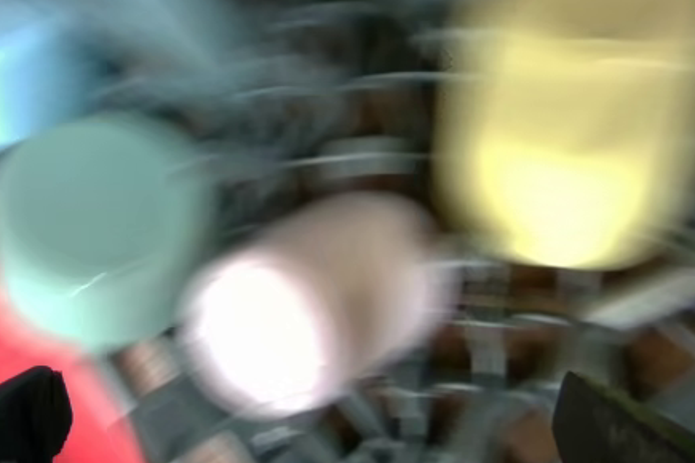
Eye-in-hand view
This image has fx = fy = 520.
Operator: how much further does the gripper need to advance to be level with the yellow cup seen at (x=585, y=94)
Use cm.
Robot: about 10cm
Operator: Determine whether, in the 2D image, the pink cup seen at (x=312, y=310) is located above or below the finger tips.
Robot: above
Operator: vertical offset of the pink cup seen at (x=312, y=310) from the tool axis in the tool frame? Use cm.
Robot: down: 3cm
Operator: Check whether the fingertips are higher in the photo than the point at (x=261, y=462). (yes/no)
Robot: yes
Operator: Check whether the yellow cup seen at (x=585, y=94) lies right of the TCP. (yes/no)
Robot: yes
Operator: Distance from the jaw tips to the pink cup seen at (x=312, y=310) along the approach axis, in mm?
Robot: about 62mm
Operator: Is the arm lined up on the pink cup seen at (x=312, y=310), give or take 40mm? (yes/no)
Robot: yes
